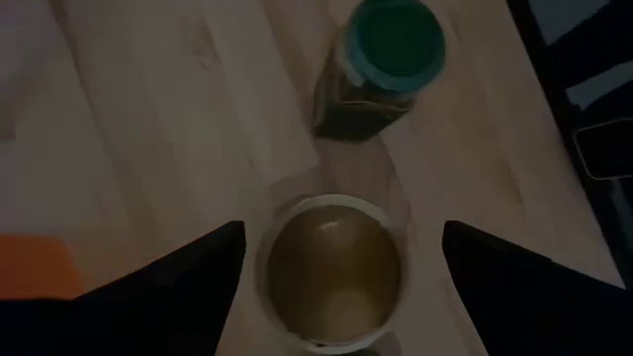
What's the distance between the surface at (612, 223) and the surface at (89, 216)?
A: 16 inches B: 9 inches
A
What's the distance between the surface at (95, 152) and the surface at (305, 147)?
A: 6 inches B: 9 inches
A
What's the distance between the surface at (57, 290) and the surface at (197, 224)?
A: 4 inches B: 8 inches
A
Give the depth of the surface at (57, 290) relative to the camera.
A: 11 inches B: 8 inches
B
